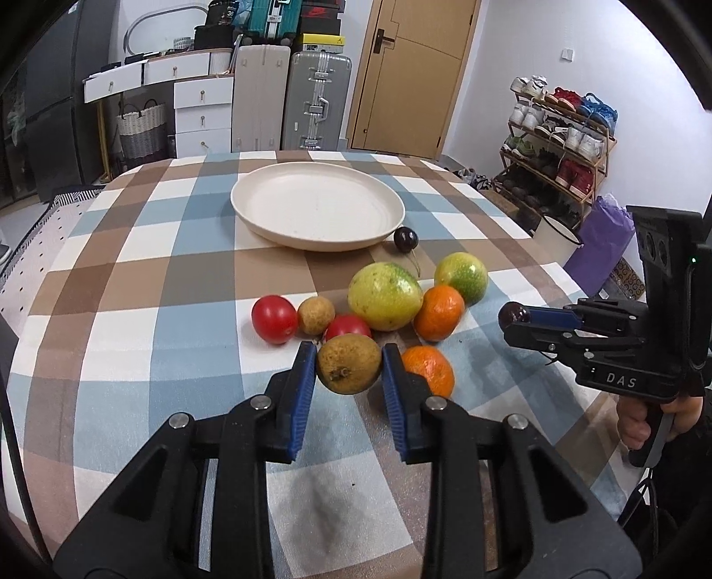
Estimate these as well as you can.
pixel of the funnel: Funnel not found
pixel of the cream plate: (392,209)
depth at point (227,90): 129 cm
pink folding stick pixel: Not found
